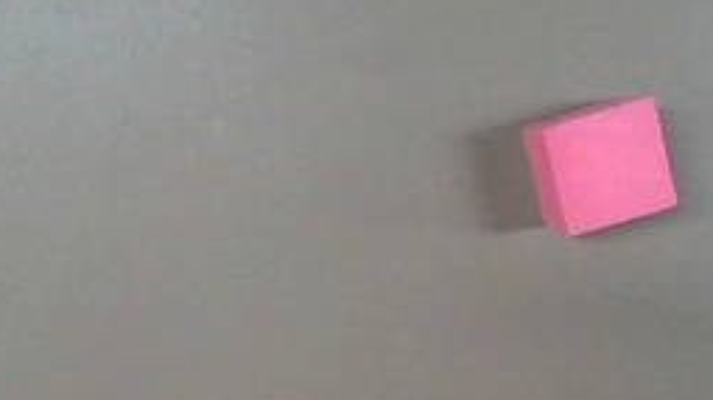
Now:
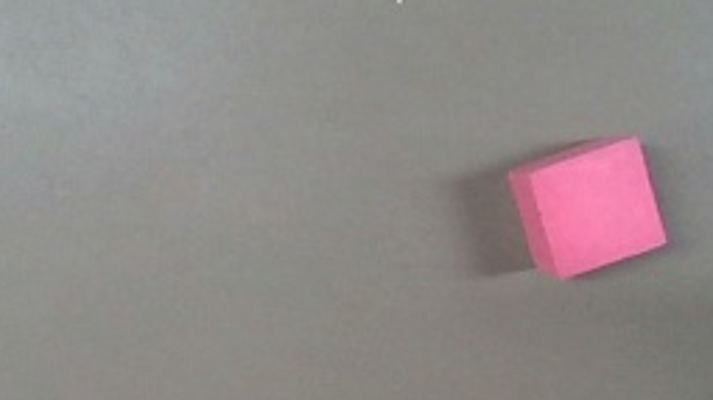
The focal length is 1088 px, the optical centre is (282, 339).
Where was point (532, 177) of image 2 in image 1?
[547, 134]
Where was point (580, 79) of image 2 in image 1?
[599, 39]
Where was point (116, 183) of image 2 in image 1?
[130, 124]
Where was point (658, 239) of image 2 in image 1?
[669, 200]
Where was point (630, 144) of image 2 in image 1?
[646, 104]
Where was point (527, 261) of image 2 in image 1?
[537, 219]
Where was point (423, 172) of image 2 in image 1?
[438, 125]
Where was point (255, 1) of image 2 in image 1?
out of view
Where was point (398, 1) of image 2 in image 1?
out of view
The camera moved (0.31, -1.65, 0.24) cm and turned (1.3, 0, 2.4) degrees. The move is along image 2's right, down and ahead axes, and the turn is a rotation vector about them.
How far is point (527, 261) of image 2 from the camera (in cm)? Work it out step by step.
Same point in image 1: (537, 219)
Lens distortion: small
Corrected for the turn = (537, 219) rotated by (-1.3, 0, -2.4) degrees = (532, 233)
Parallax in y = 233 - 261 = -28 px
Pixels from centre = 233 - 339 = -106 px
Depth = (focal length * move down - pixels from centre * move ahead) / parallax = (1088 * (-1.65) - (-106) * 0.24) / (-28) = (-1795.2 - (-25.44)) / (-28) = -1769.76 / (-28) = 63.2 cm
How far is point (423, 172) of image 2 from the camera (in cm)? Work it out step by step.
Same point in image 1: (438, 125)
Lens distortion: small
Corrected for the turn = (438, 125) rotated by (-1.3, 0, -2.4) degrees = (429, 144)
Parallax in y = 144 - 172 = -28 px
Pixels from centre = 144 - 339 = -195 px
Depth = (focal length * move down - pixels from centre * move ahead) / parallax = (1088 * (-1.65) - (-195) * 0.24) / (-28) = (-1795.2 - (-46.8)) / (-28) = -1748.4 / (-28) = 62.4 cm
